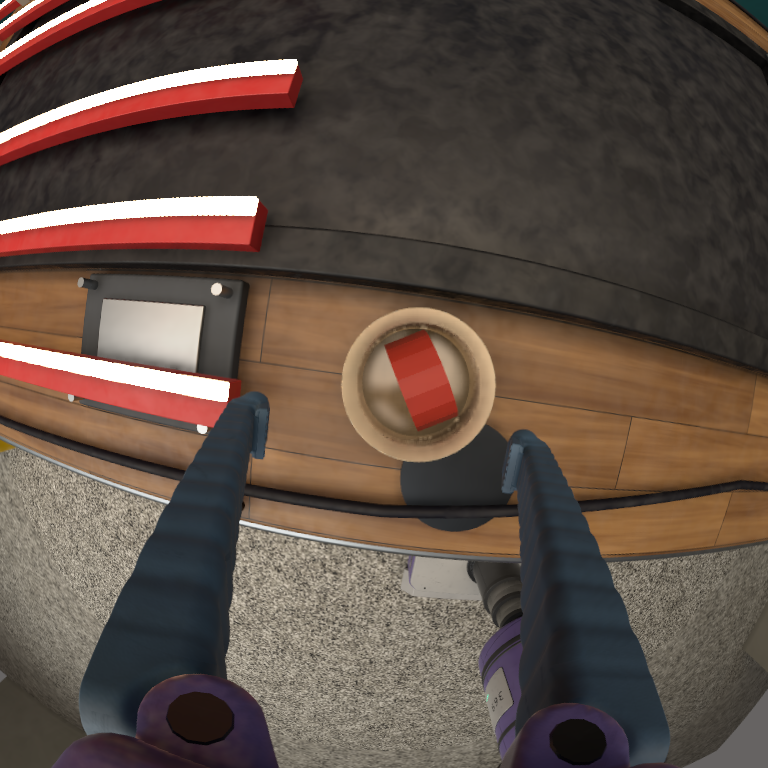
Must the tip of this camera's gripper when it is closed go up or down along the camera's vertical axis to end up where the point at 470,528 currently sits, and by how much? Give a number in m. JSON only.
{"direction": "down", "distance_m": 0.166}

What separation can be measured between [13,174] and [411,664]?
2365 mm

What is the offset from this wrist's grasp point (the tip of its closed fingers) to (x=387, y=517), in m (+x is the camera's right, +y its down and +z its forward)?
(0.002, 0.140, 0.205)

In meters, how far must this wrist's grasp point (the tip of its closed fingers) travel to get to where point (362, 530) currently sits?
0.289

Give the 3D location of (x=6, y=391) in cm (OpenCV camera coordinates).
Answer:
(-81.6, 1.6, 53.1)

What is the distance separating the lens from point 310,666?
5.086 ft

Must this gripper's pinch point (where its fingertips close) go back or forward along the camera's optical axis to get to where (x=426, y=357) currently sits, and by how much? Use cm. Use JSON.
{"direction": "forward", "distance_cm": 9.7}

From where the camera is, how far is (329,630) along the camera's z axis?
1523 millimetres

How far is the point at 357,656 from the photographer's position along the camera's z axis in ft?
5.036

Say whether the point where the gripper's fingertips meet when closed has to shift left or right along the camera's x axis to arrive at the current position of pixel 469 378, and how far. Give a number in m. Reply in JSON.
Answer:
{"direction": "right", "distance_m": 0.111}

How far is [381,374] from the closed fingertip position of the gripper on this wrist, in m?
0.213

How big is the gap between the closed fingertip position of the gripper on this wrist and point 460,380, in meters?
0.228

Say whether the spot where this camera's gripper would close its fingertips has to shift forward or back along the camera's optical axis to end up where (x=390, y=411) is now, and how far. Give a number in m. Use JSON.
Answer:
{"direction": "forward", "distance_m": 0.206}

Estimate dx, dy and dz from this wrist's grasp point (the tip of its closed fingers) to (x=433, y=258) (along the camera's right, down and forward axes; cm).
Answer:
(5.6, -19.5, 13.4)

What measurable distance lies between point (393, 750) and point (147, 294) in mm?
2748

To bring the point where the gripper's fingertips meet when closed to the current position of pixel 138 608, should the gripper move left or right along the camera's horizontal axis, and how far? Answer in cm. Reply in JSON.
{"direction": "left", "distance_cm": 5.0}

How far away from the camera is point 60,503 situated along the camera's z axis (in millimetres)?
1516

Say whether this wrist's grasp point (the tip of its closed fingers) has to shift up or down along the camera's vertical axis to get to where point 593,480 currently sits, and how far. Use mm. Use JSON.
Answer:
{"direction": "down", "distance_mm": 105}

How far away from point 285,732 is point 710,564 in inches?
109.61

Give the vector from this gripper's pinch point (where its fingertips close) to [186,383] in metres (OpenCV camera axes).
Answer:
(-0.236, -0.046, 0.108)
